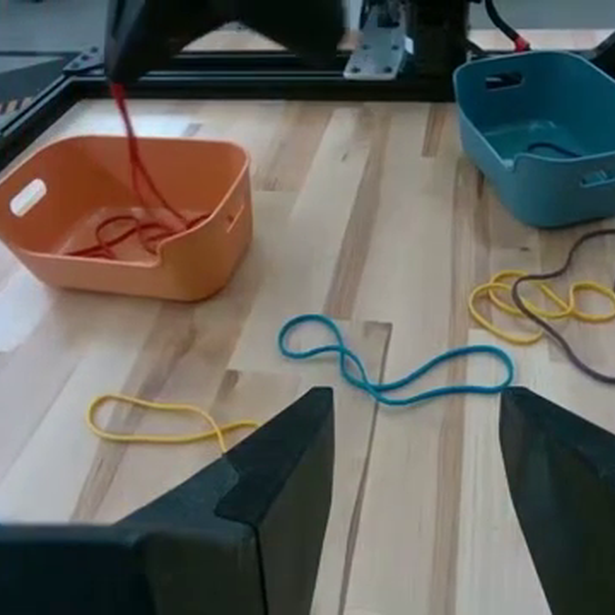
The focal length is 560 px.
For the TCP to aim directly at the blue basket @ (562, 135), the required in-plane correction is 14.6 cm right and 3.8 cm up.
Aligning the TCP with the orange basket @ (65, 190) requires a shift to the left.
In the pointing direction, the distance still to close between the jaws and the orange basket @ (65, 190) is 29.6 cm.
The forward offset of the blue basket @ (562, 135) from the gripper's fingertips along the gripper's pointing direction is 37.3 cm.
